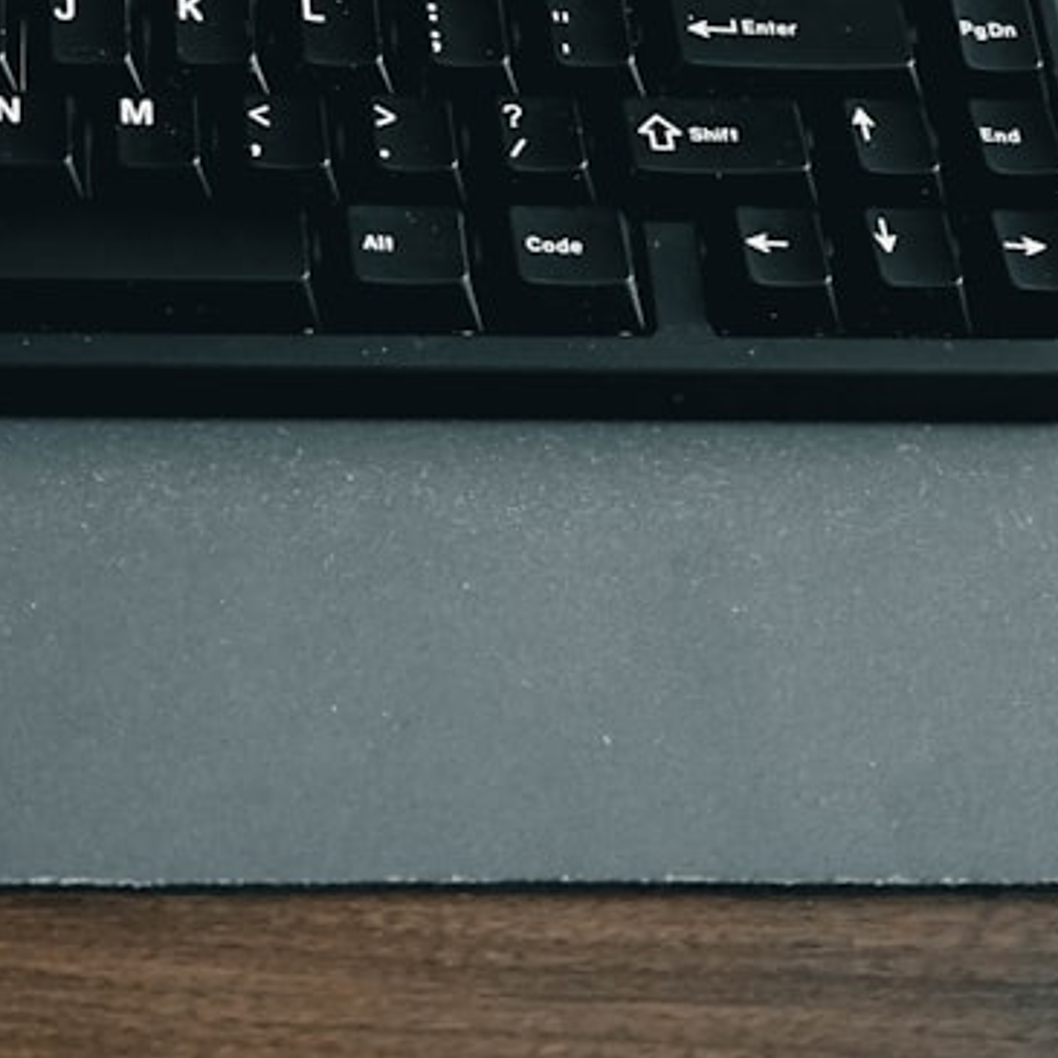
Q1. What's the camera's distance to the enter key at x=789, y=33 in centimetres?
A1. 57.2 centimetres

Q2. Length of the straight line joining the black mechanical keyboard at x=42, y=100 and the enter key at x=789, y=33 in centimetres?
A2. 11.7 centimetres

